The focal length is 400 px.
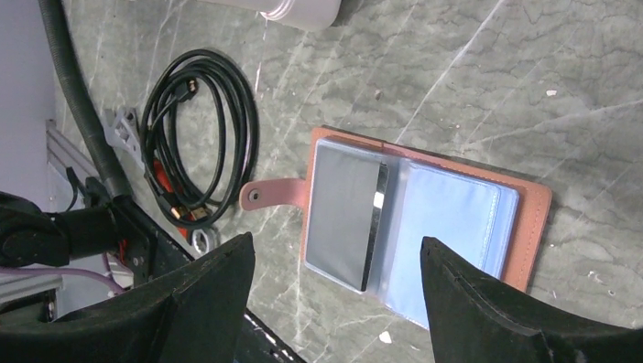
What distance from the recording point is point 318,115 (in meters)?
0.282

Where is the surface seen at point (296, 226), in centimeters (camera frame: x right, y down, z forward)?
(-1.9, 3.5, 31.3)

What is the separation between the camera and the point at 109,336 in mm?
63

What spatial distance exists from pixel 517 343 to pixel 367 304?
0.730ft

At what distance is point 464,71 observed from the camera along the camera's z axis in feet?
0.675

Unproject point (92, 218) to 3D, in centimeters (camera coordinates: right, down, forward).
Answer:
(-28.4, 4.6, 51.1)

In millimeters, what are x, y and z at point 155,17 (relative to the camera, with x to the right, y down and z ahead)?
(-169, -167, 422)

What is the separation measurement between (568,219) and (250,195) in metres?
0.196

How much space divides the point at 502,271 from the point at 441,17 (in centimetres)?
13.8

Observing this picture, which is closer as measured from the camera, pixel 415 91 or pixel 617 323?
pixel 617 323

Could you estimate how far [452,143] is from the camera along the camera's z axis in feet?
0.706

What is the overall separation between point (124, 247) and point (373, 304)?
1.280 feet

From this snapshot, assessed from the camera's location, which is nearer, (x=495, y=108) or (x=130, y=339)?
(x=130, y=339)

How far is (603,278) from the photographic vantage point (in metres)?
0.171

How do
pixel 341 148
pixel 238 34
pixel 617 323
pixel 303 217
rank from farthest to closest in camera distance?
pixel 238 34
pixel 303 217
pixel 341 148
pixel 617 323

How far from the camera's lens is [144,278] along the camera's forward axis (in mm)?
507

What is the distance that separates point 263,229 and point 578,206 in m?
0.240

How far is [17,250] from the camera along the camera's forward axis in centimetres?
44.1

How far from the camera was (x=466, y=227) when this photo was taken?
0.204 metres

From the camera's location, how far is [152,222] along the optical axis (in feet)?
1.615

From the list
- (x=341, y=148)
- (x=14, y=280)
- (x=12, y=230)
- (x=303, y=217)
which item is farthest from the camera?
(x=14, y=280)

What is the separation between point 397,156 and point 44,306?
96.2 cm

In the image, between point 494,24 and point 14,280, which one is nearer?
point 494,24
